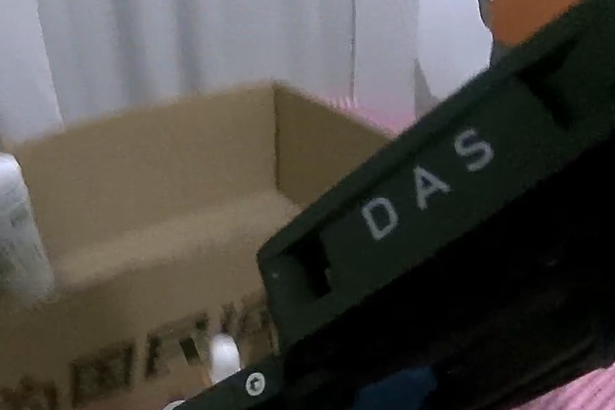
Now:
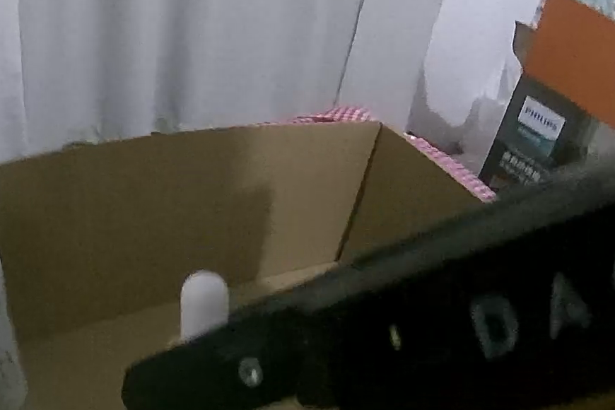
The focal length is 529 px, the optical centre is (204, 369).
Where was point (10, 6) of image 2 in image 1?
[40, 64]
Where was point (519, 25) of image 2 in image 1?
out of view
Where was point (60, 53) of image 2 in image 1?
[92, 99]
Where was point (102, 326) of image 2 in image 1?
[106, 246]
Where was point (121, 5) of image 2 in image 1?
[137, 49]
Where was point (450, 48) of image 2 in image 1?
[437, 35]
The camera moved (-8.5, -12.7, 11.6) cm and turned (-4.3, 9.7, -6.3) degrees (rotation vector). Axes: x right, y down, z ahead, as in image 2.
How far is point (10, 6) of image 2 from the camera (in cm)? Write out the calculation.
Match in image 1: (40, 64)
Lens distortion: too large to triangulate
Estimated depth ≈ 81.5 cm
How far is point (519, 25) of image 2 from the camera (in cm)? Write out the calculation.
Match in image 1: out of view, so can't triangulate
Estimated depth ≈ 76.5 cm
